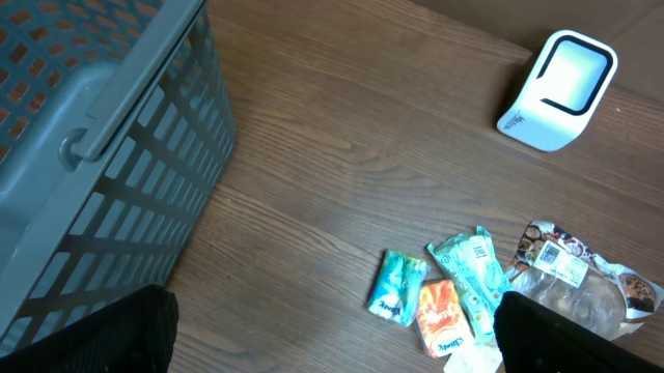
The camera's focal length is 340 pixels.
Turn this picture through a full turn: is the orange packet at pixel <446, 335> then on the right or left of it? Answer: right
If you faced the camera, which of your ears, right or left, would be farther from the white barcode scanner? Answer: right
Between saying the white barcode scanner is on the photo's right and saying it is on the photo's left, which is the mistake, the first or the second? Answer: the second
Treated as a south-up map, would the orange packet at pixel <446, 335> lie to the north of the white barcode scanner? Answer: yes
